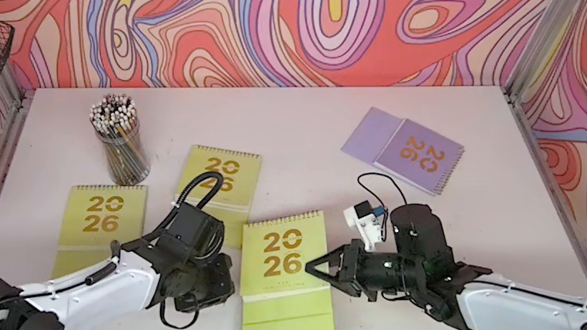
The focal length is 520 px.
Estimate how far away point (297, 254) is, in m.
0.864
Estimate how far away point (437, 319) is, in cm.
67.2
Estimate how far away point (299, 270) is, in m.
0.848
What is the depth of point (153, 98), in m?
1.250
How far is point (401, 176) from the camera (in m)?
1.068
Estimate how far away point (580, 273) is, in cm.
94.4
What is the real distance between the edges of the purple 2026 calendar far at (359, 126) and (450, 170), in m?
0.209
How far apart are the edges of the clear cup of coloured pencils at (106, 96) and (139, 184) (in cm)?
19.6
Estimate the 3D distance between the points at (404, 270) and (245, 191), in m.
0.384
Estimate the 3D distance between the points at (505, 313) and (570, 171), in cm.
64.7
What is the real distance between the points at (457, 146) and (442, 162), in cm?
6.1
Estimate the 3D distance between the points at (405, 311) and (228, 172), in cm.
42.2
